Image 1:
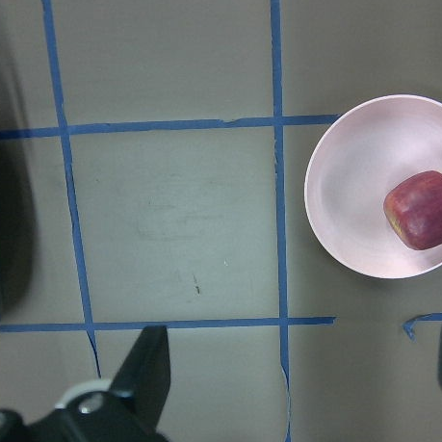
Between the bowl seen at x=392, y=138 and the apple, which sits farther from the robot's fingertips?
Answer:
The bowl.
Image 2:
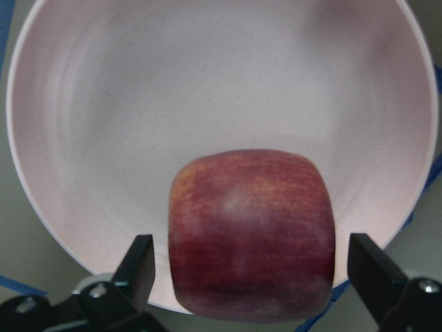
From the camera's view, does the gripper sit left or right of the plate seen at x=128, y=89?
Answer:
Right.
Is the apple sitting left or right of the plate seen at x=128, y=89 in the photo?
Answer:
Right.
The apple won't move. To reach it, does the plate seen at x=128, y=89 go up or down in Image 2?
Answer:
Down.
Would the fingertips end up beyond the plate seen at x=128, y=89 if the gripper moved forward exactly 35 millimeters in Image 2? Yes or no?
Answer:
Yes.
